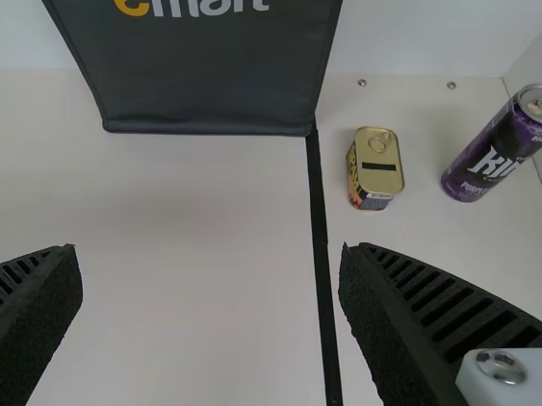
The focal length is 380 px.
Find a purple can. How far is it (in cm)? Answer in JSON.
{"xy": [493, 154], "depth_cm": 41.7}
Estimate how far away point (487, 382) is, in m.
0.059
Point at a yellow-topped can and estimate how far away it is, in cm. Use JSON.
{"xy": [375, 164], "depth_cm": 47.1}
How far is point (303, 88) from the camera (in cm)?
47.2
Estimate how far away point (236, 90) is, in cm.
47.7
